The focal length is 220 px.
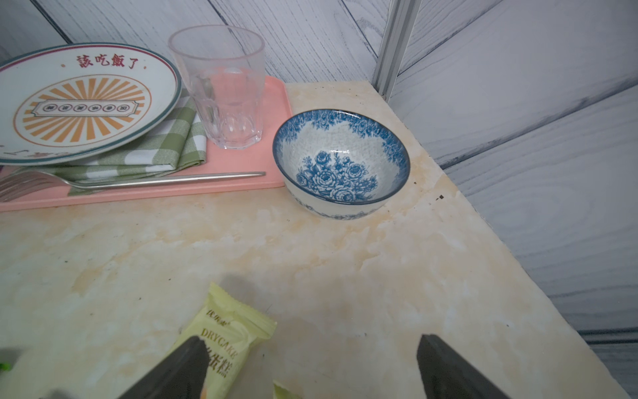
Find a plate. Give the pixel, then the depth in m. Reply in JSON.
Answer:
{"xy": [79, 100], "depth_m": 0.249}

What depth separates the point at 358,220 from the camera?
0.212 metres

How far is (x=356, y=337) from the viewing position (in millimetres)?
154

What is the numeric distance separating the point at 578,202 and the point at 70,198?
17.92 inches

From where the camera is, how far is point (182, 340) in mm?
135

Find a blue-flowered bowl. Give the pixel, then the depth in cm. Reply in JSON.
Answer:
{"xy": [341, 162], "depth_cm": 22.9}

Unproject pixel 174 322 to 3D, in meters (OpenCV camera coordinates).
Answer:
(-0.093, 0.071, 0.148)

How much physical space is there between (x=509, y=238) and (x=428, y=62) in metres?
0.265

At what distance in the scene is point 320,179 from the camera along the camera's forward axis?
0.218 meters

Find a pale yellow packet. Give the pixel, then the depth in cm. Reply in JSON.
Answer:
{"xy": [227, 331], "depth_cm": 13.3}

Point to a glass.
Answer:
(224, 86)

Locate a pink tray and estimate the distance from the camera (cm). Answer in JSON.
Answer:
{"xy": [272, 103], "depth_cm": 31.5}

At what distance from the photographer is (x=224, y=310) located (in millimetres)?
139

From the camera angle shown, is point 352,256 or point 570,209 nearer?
point 352,256

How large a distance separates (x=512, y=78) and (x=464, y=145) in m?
0.082

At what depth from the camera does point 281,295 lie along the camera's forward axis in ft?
0.540

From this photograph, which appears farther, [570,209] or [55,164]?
[570,209]

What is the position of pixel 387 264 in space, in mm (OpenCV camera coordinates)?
(61, 46, 190)

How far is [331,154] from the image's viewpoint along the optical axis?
9.03 inches

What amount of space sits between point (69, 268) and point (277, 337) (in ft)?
0.519

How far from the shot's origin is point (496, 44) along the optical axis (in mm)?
263

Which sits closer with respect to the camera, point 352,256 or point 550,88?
point 352,256
